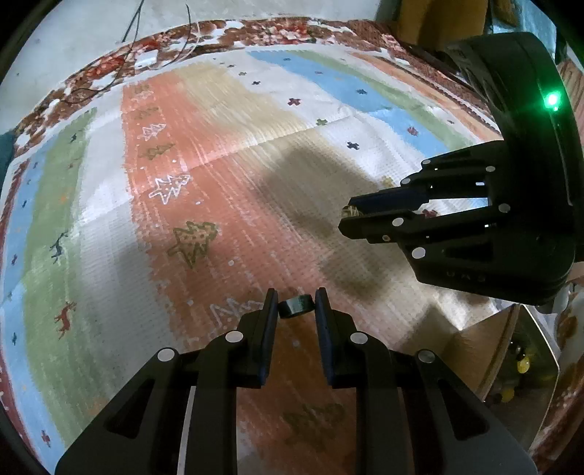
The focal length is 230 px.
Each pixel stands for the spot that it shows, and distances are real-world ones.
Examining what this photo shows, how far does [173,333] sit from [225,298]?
43 millimetres

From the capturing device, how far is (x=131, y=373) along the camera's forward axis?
0.321 ft

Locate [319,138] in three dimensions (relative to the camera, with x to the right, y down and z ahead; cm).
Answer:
(2.6, -11.5, 23.1)

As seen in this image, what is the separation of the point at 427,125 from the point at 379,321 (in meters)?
0.352

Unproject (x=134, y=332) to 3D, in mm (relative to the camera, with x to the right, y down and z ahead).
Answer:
(-108, 61, 113)

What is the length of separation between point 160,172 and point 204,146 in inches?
2.15

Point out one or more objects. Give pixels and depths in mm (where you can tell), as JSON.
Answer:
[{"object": "small dark ring", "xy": [296, 307]}, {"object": "rug", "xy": [226, 205], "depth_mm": 173}, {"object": "green light", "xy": [553, 99]}]

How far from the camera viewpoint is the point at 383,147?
0.779 ft

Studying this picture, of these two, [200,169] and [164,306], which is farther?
[200,169]

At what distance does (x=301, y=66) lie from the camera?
375 mm

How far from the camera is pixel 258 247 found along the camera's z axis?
6.18 inches

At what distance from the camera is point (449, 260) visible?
7.9cm

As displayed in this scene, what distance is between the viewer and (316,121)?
25.1cm

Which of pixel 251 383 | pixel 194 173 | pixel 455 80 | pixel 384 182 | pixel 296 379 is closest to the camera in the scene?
pixel 251 383

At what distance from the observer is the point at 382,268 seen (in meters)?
0.159

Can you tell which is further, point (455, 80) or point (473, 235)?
point (455, 80)

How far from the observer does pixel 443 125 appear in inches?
12.89

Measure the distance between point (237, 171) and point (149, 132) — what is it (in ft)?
0.516
